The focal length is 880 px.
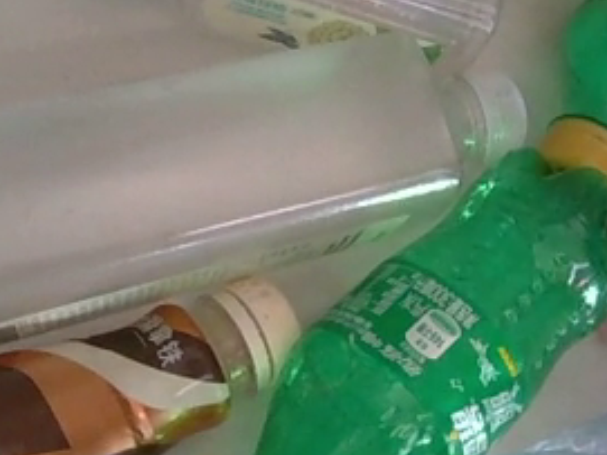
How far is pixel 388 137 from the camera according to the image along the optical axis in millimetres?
250

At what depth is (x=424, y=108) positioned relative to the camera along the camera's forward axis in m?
0.257

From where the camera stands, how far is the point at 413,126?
25.4cm

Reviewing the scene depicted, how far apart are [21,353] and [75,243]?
0.101 ft

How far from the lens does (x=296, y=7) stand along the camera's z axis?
0.894ft

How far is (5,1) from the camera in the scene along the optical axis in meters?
0.291

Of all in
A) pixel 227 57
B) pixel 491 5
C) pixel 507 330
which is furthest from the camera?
pixel 227 57

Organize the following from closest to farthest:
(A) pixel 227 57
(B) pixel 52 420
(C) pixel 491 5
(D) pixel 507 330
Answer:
(B) pixel 52 420 < (D) pixel 507 330 < (C) pixel 491 5 < (A) pixel 227 57

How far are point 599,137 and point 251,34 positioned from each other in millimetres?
119

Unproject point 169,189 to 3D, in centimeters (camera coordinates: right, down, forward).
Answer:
(-3.5, -1.0, 23.5)

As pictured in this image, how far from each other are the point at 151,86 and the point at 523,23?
0.164 m

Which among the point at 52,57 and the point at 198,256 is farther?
the point at 52,57

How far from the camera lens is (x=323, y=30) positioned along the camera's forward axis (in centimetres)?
27.7

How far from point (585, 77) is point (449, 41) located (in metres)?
0.054

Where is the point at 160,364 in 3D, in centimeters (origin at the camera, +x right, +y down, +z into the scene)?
(-3.7, 3.6, 23.5)

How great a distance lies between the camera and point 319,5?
27.2 cm

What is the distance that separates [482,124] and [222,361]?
0.108 metres

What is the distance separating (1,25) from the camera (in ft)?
0.946

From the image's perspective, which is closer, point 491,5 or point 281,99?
point 281,99

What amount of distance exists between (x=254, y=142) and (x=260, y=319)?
0.163 ft

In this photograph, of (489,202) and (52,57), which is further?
(52,57)

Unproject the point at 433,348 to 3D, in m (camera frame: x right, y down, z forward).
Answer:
(0.034, 0.032, 0.230)

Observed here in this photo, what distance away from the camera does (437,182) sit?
25.3cm
